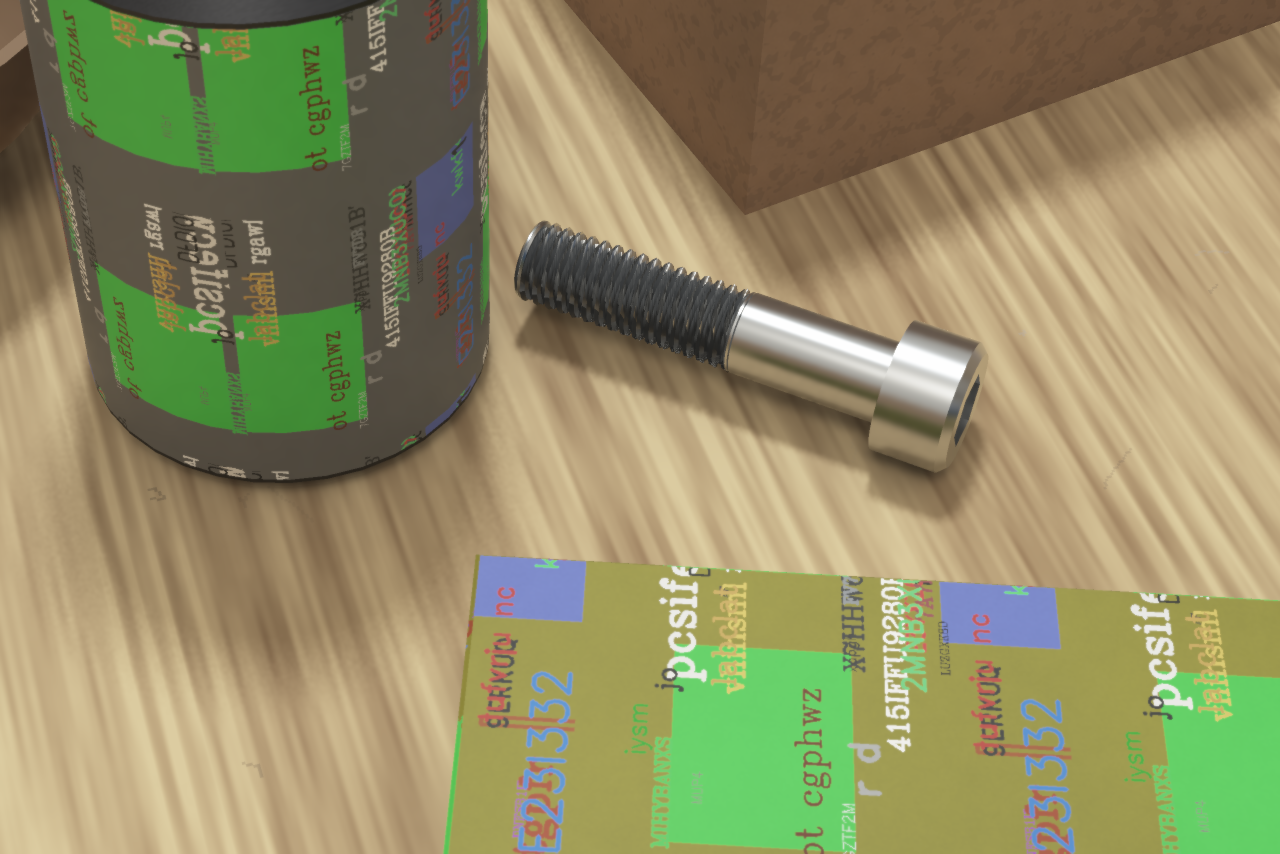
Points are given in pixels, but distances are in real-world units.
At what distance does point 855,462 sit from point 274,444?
0.344ft

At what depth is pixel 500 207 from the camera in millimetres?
472

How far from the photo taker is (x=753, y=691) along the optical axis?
0.363m

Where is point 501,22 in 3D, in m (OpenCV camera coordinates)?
(-0.030, -0.087, 0.510)

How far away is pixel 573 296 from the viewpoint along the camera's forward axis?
43.7 cm

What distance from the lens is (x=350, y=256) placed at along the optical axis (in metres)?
0.380

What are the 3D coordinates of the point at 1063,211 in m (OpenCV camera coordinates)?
(0.086, -0.044, 0.478)

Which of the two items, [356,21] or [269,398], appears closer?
[356,21]

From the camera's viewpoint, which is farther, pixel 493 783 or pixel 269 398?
pixel 269 398

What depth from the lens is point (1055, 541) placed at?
420 mm

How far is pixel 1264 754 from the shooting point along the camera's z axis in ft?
1.178

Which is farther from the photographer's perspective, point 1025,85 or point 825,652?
point 1025,85

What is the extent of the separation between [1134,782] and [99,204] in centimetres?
18.5

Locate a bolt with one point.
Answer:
(768,341)

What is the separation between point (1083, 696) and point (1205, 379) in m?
0.105

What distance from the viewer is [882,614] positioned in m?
0.374

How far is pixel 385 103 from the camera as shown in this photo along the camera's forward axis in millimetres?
362

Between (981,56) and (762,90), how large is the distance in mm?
54
